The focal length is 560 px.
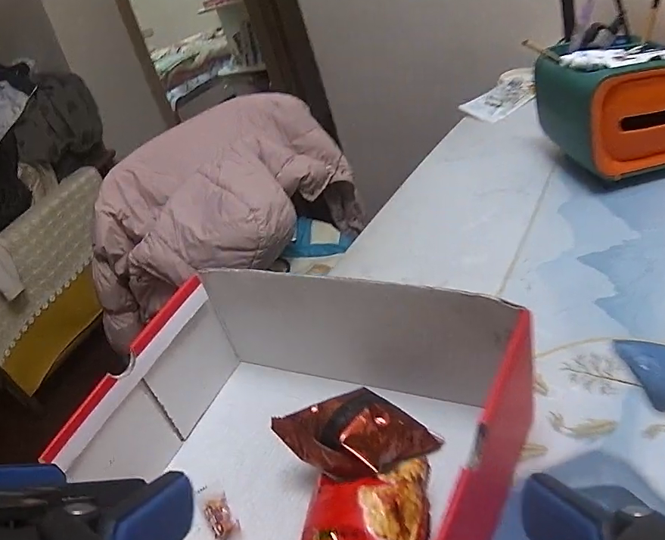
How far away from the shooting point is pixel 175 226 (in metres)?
1.016

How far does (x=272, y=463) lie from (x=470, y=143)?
0.542m

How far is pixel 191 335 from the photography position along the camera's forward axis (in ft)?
1.501

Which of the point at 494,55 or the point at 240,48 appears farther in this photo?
the point at 240,48

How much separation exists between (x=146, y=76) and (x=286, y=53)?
91.3 cm

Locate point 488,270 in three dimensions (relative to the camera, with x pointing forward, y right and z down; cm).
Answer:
(53.3, 15.1, -0.2)

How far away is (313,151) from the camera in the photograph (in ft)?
3.751

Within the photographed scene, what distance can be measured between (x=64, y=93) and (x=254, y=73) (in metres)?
1.450

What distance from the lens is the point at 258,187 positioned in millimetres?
1033

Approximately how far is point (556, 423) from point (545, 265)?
0.189 m

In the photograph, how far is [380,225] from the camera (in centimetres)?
65.1

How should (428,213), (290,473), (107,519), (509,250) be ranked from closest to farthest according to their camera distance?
1. (107,519)
2. (290,473)
3. (509,250)
4. (428,213)

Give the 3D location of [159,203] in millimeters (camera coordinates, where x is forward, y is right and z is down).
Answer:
(1065, -338, -135)

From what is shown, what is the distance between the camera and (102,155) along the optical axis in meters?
1.882

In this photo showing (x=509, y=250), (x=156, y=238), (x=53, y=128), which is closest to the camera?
(x=509, y=250)

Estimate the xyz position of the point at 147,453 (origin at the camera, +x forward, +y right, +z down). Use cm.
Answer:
(42.0, -15.1, 14.4)

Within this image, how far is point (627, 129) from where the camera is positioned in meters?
0.557

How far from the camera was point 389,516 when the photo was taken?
0.289 meters

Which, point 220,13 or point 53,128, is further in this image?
point 220,13

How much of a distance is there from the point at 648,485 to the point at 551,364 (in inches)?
5.20

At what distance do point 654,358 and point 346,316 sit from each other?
248 millimetres

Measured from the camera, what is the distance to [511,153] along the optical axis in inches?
28.24

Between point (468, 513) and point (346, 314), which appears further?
point (346, 314)
